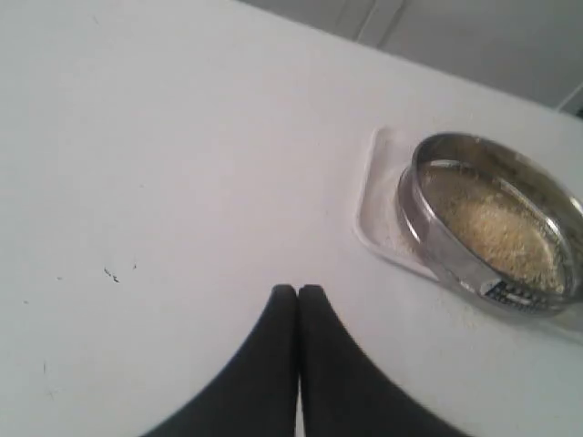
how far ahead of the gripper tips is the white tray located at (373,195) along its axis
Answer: Measured along the approach axis, the fingertips are short of the white tray located at (373,195) by 333 millimeters.
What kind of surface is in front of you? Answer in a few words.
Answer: A white tabletop
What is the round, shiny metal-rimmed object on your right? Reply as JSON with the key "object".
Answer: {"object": "sieve"}
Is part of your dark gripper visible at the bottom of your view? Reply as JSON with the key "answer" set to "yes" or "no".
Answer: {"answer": "yes"}
